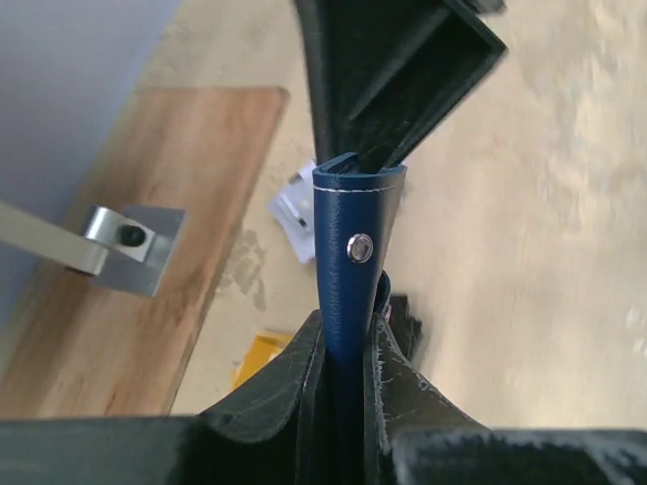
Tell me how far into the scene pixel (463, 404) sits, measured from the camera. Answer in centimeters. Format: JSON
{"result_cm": 35.9}
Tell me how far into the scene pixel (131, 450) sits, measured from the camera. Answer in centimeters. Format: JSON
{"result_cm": 3.3}
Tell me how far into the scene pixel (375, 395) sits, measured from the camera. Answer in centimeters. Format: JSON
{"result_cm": 8.3}
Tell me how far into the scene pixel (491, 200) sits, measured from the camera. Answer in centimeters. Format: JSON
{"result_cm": 41.8}
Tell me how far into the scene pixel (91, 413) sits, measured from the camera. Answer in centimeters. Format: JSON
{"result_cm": 48.2}
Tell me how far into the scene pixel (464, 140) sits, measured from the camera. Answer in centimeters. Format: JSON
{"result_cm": 45.4}
